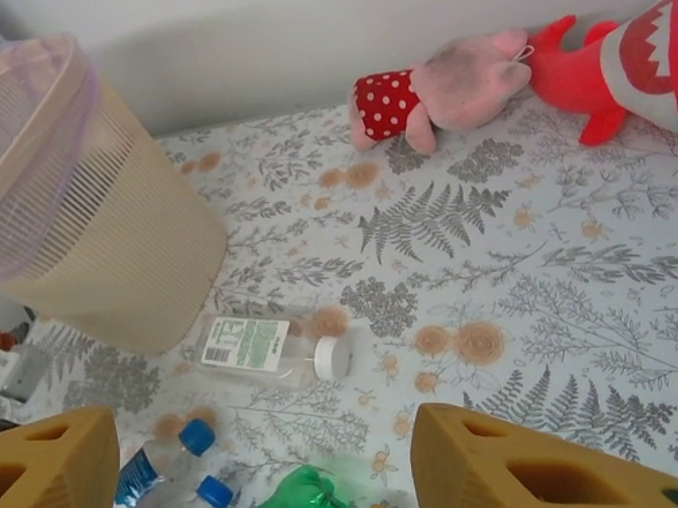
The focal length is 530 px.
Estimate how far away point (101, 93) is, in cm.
51.2
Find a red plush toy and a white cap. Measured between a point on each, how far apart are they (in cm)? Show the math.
Red plush toy: at (630, 68), depth ≈ 44.7 cm
White cap: at (333, 351), depth ≈ 48.0 cm
Offset in the image plane ≈ 35.0 cm
Depth offset = 48.0 - 44.7 = 3.3 cm
Distance = sqrt(offset in the image plane^2 + depth offset^2) = sqrt(35.0^2 + 3.3^2) = 35.2 cm
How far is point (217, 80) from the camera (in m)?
0.82
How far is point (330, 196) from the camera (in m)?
0.64
